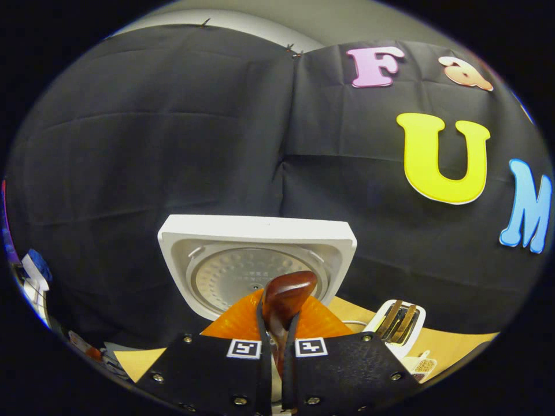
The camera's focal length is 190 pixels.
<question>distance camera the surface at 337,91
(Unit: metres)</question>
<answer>Approximately 0.521 metres.</answer>
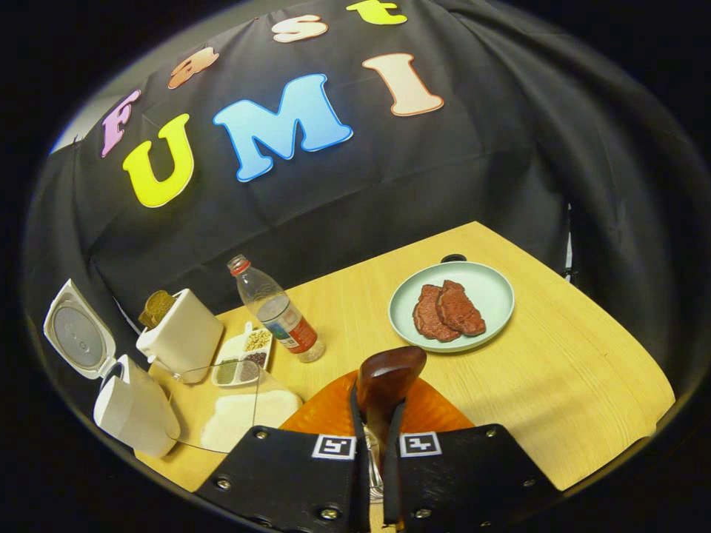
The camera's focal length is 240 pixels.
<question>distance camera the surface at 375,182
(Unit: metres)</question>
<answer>Approximately 0.604 metres.</answer>
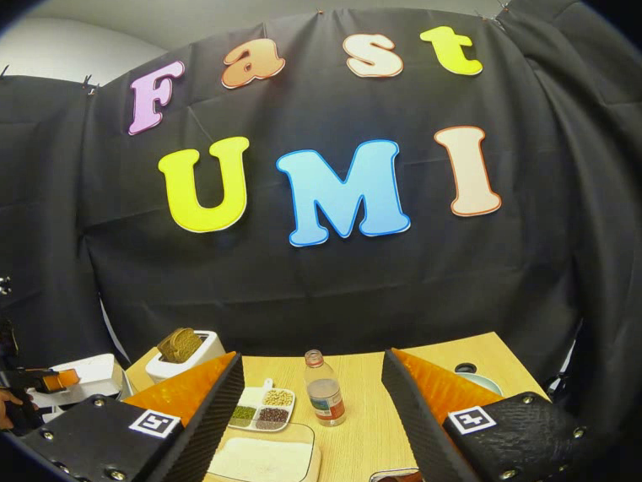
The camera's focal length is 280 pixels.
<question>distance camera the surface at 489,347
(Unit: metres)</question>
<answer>Approximately 0.573 metres.</answer>
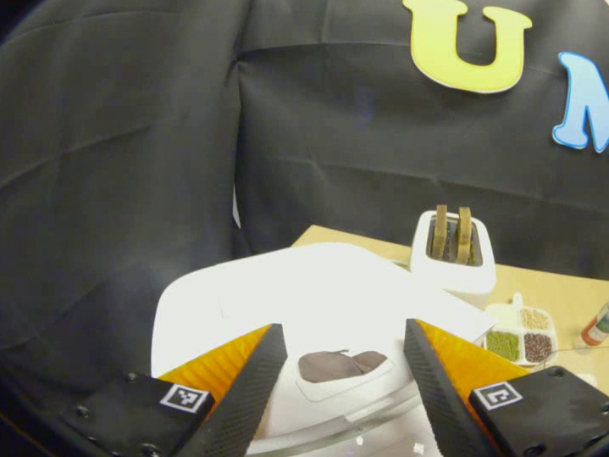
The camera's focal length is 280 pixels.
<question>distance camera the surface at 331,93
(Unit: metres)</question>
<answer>Approximately 0.648 metres.</answer>
